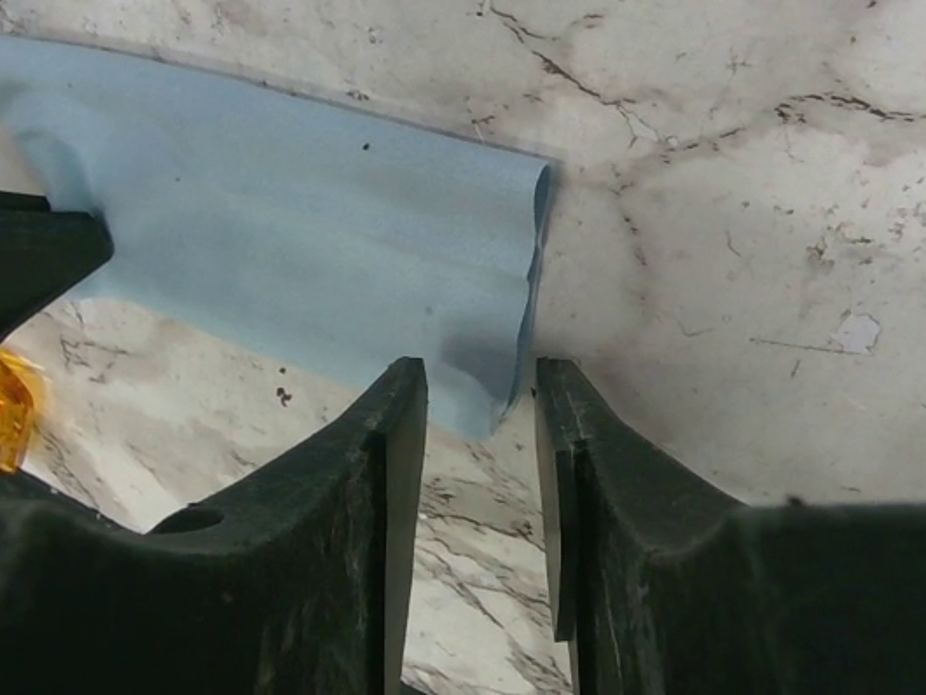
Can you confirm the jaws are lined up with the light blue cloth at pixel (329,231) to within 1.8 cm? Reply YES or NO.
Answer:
NO
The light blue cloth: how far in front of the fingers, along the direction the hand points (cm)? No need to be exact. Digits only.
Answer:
3
